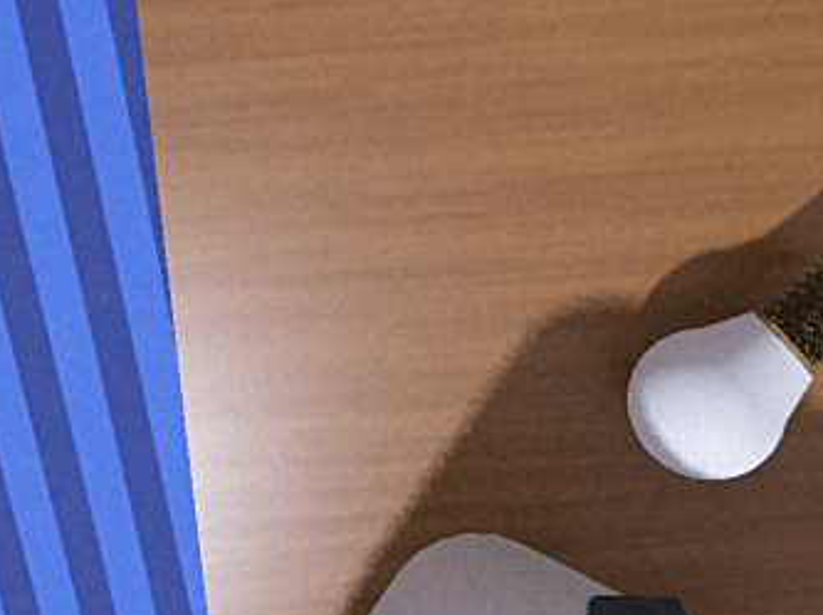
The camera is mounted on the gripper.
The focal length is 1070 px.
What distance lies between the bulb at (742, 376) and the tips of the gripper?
0.127 m
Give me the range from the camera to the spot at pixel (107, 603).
0.250 m
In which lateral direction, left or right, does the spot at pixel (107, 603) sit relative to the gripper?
left
